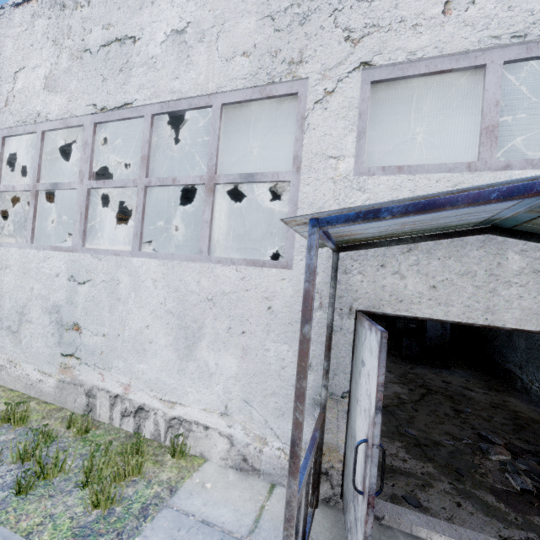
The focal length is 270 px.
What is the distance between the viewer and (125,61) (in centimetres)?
459

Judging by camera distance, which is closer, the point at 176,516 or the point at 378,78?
the point at 176,516

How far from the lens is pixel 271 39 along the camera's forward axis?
369 cm

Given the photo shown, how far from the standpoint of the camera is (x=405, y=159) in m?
9.34

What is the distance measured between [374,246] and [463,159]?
344 inches

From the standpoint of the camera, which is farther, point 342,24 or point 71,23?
point 71,23

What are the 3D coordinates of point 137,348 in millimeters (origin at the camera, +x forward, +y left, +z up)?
(4219, 2063, -1219)

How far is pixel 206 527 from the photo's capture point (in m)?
2.74

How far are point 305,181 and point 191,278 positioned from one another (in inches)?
82.2

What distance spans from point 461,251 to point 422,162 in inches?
325

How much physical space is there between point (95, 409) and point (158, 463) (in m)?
1.67

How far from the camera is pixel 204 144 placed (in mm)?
9578

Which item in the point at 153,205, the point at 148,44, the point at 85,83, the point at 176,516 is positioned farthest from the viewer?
the point at 153,205

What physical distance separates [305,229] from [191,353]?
2705 millimetres

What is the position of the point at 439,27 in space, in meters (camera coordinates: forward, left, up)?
(3.00, -1.88, 2.70)

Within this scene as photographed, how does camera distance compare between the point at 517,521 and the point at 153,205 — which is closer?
the point at 517,521

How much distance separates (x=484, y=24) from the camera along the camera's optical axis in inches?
113

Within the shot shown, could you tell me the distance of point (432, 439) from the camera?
4.54 meters

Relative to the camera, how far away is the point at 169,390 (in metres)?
3.99

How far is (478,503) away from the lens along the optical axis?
3.24 meters

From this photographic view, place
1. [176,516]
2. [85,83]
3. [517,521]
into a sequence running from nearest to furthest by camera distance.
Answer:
[176,516] → [517,521] → [85,83]

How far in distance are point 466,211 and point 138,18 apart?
5.83 meters

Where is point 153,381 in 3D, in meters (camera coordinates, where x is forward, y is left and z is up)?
(4.09, 1.77, -1.69)
